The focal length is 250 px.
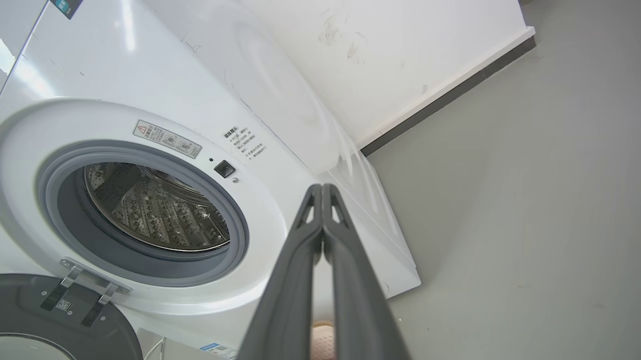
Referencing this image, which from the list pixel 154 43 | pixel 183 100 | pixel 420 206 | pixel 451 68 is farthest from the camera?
pixel 451 68

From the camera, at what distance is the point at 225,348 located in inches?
26.52

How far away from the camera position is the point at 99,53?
0.250 metres

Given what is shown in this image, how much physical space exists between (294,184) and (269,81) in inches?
7.65

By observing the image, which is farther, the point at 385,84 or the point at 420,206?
the point at 385,84

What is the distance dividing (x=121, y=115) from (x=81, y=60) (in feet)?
0.235

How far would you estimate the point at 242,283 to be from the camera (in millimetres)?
528

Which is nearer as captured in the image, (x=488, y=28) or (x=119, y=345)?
(x=119, y=345)

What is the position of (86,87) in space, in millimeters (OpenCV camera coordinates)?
(-263, -101, 268)

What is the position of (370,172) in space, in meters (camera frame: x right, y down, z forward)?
(0.171, -0.014, 0.835)

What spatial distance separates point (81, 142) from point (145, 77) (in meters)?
0.159

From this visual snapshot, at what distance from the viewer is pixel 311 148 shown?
0.412m

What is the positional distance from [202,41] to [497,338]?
0.640 metres

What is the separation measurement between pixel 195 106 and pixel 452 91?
915 mm

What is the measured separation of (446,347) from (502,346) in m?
0.092

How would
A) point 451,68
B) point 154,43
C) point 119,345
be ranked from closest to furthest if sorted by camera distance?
point 154,43 < point 119,345 < point 451,68

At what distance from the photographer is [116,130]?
1.045ft

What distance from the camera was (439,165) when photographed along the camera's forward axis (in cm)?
76.8

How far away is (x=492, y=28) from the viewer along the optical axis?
79.0 cm

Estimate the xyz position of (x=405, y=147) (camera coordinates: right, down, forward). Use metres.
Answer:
(0.327, -0.113, 0.939)

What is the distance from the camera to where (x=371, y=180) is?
0.754m

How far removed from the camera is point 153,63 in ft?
0.848

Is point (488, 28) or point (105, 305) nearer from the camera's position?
point (105, 305)
